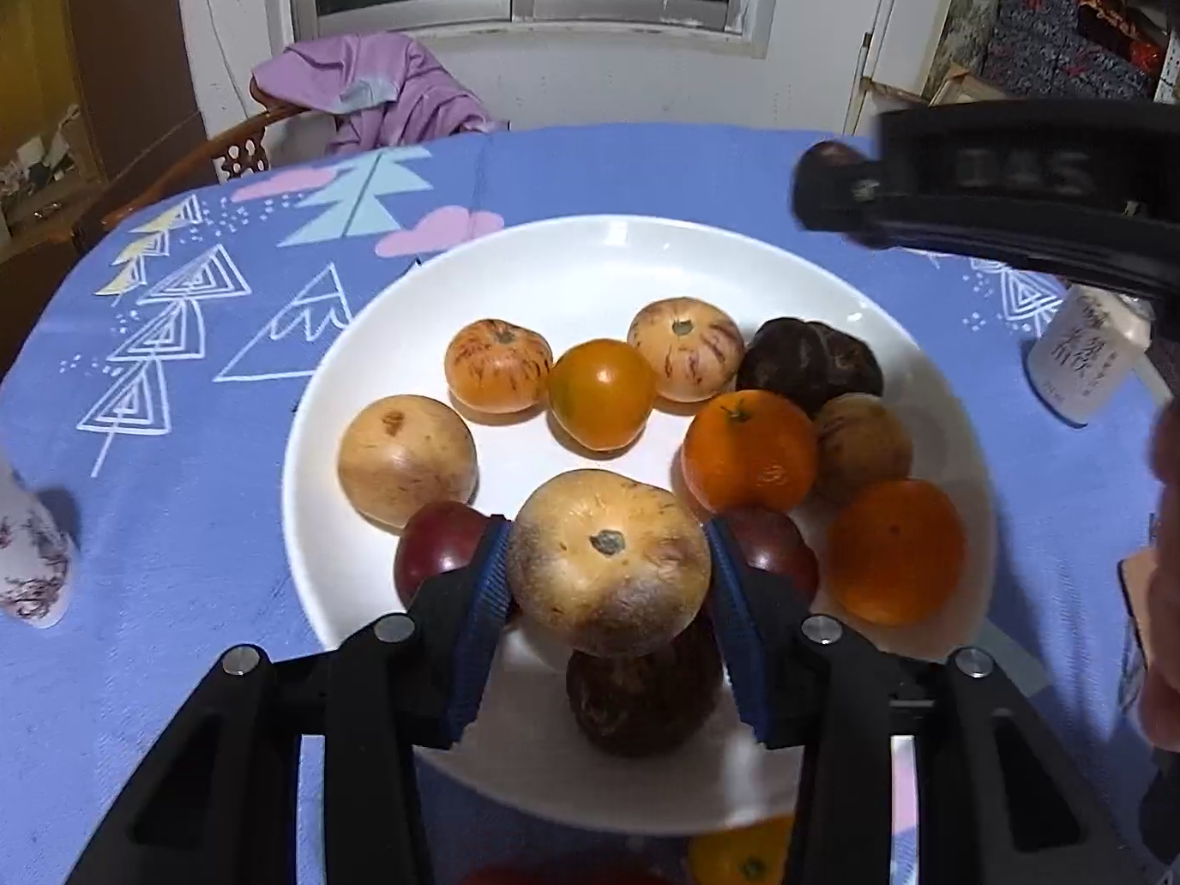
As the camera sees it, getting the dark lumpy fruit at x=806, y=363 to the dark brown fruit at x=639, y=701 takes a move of 65 millimeters left, 86 millimeters down and 69 millimeters back.
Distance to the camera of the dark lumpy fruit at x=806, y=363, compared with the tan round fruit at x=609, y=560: farther.
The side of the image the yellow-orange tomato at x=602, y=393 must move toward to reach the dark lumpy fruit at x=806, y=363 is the right.
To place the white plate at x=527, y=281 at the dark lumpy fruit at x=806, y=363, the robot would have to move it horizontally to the right in the image.
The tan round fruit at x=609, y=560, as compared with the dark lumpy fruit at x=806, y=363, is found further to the left in the image.
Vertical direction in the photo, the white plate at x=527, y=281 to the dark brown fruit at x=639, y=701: down.
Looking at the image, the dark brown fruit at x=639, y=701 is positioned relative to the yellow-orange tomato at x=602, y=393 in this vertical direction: down.
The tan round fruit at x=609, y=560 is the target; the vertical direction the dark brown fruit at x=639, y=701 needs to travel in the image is up.
